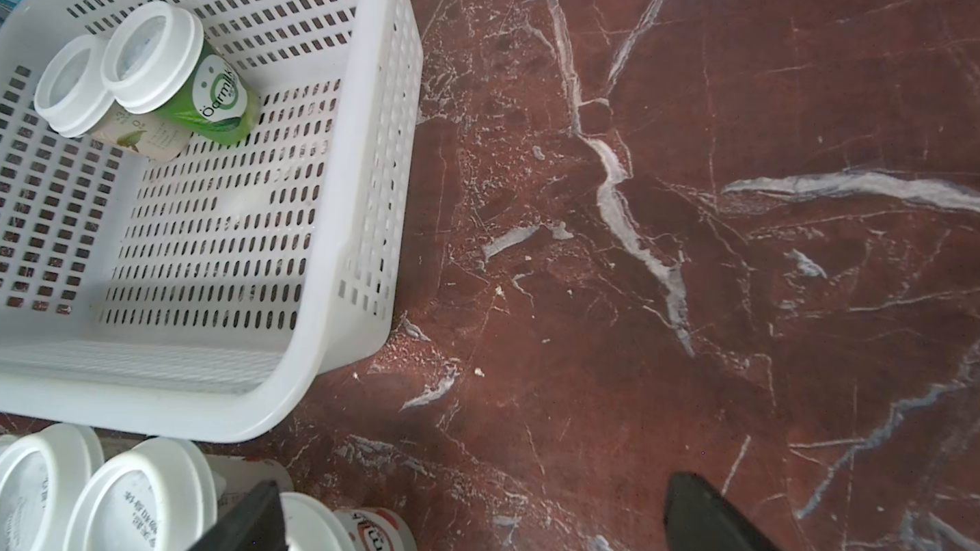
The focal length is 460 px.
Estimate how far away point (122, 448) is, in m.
0.25
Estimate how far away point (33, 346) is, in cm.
30.7
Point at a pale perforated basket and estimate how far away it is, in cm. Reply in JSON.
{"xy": [111, 290], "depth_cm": 36.2}
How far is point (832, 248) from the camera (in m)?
0.20
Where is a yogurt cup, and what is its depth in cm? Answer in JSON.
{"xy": [165, 74], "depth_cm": 28.8}
